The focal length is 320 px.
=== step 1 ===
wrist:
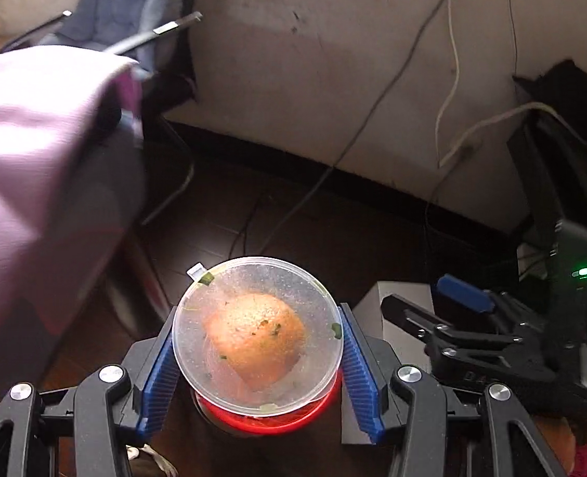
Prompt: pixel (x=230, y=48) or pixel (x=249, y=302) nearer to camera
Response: pixel (x=249, y=302)

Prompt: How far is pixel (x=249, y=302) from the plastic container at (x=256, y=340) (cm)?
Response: 1.3

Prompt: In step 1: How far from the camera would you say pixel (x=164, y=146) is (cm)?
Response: 115.2

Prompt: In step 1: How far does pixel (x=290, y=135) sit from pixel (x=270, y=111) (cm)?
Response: 10.7

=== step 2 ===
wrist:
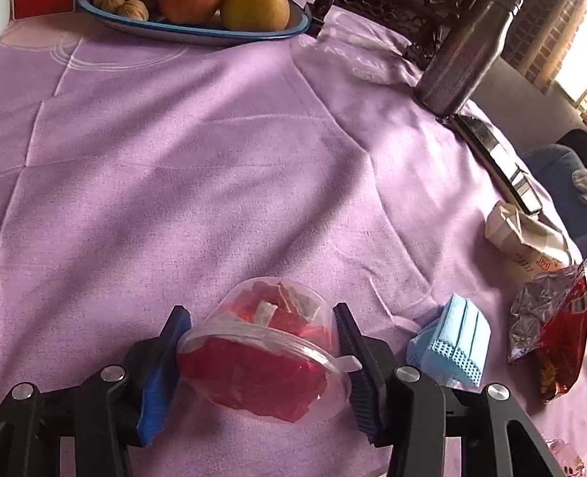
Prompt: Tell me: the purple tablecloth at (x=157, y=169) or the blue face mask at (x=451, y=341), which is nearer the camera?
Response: blue face mask

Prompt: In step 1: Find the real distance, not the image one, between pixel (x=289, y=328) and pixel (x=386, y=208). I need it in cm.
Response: 113.8

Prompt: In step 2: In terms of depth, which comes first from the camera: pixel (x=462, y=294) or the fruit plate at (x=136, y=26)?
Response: pixel (x=462, y=294)

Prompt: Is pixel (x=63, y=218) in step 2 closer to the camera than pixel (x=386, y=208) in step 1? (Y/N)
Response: Y

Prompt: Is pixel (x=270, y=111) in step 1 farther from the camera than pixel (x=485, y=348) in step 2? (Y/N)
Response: Y

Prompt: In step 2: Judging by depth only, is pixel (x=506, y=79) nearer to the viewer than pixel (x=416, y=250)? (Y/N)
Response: N

